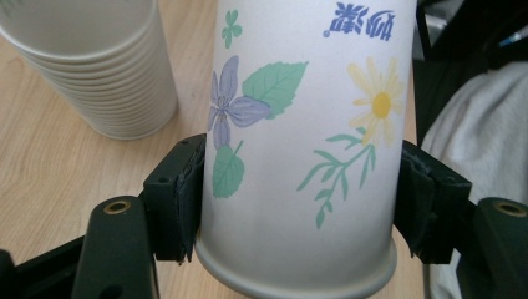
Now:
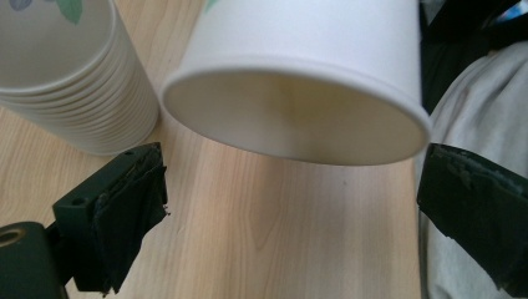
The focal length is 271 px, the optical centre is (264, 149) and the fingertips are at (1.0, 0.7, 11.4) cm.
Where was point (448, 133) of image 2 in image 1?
[450, 140]
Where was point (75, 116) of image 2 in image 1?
[100, 92]
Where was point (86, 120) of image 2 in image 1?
[110, 97]
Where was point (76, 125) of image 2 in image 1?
[99, 101]
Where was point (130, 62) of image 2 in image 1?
[159, 51]
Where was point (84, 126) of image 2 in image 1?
[106, 104]
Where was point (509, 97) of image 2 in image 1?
[508, 108]
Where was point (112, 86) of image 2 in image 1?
[141, 69]
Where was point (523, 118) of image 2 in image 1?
[521, 128]
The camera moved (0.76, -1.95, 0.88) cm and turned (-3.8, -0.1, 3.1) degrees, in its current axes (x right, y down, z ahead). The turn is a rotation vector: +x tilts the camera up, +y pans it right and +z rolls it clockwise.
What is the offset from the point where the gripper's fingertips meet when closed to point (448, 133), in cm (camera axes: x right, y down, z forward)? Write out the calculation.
Match in image 1: (450, 140)
Lens distortion: small
With the camera's turn undone = (450, 140) rotated by (3.8, 0.1, -3.1) degrees = (451, 112)
Disparity in y = 112 - 133 = -21 px
Pixels from centre = 112 - 149 = -37 px
Depth = (focal length * move down - pixels from centre * move ahead) / disparity = (271 * (-1.95) - (-37) * 0.88) / (-21) = (-528.45 - (-32.56)) / (-21) = -495.89 / (-21) = 23.6 cm
Right of the camera ≈ 16.2 cm
Down from the camera ≈ -1.4 cm
Offset = (right, down, depth) - fingertips = (16.2, -1.4, 23.6) - (1.0, 0.7, 11.4) = (15.2, -2.1, 12.2) cm
Between the fingers? no
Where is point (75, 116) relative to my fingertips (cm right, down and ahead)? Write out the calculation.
Match in image 1: (100, 92)
Lens distortion: small
With the camera's turn undone = (100, 92) rotated by (3.8, 0.1, -3.1) degrees = (95, 82)
Disparity in y = 82 - 116 = -34 px
Pixels from centre = 82 - 149 = -67 px
Depth = (focal length * move down - pixels from centre * move ahead) / disparity = (271 * (-1.95) - (-67) * 0.88) / (-34) = (-528.45 - (-58.96)) / (-34) = -469.49 / (-34) = 13.8 cm
Right of the camera = (x - centre x) * depth / focal length = (75 - 264) * 13.8 / 271 = -9.6 cm
Down from the camera = (y - centre y) * depth / focal length = (116 - 149) * 13.8 / 271 = -1.7 cm
Offset = (right, down, depth) - fingertips = (-9.6, -1.7, 13.8) - (1.0, 0.7, 11.4) = (-10.6, -2.4, 2.4) cm
Between the fingers? no
